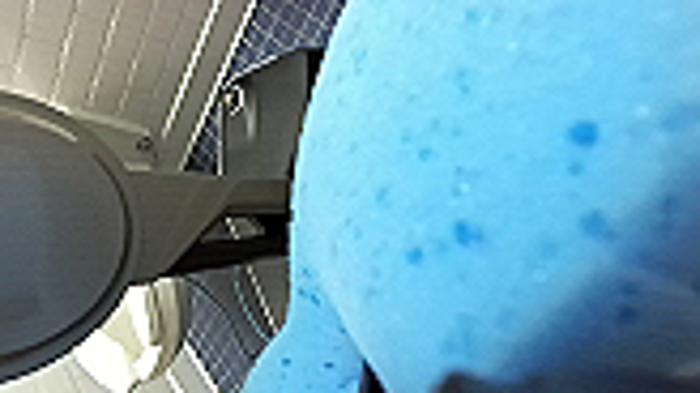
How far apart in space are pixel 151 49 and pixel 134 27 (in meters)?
0.062

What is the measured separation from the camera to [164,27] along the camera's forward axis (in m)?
0.933

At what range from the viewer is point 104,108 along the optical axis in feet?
3.113

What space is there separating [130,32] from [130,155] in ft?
1.030

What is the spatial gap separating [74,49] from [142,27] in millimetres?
159

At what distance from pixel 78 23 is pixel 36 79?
0.527ft

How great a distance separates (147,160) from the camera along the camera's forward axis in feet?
3.401

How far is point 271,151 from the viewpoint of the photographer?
0.668m

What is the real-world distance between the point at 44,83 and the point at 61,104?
58mm

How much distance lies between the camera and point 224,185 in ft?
0.964

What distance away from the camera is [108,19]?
84.8cm

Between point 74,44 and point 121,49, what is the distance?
96 millimetres

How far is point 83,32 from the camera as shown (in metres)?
0.830

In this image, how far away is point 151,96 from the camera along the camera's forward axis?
1.008m

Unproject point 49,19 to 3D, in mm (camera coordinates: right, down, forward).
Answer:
(-648, -382, 782)

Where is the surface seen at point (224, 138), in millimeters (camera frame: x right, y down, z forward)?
(-254, -116, 746)

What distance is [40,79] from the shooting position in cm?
82.9

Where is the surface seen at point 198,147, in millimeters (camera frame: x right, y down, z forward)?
(-455, -147, 1107)
